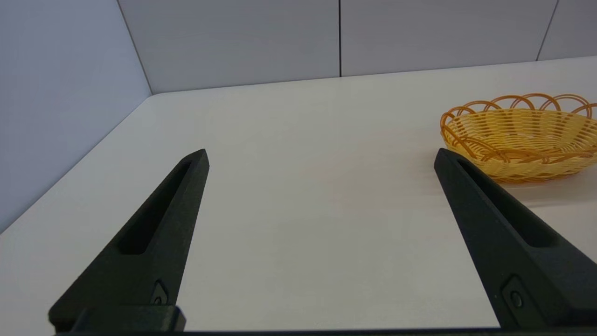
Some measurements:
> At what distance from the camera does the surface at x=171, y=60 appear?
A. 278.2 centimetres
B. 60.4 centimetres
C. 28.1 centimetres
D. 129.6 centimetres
B
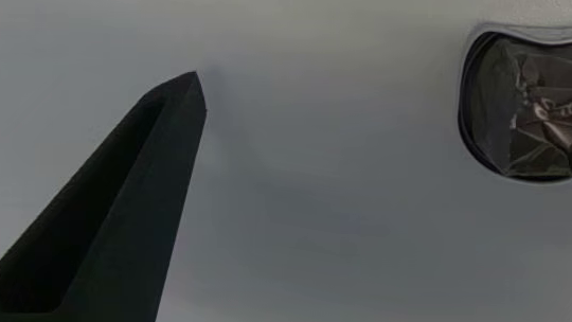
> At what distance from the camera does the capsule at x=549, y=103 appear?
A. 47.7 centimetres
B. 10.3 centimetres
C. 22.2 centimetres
B
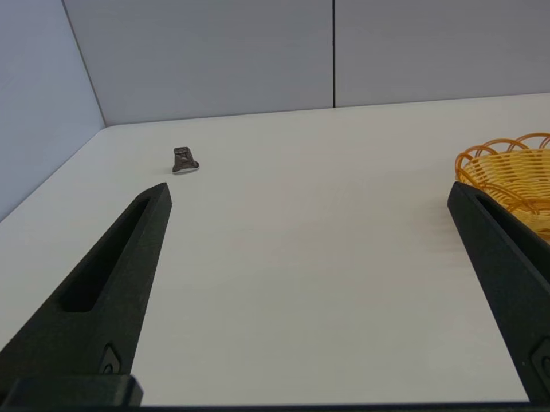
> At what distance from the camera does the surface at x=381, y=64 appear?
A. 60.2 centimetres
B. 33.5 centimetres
A
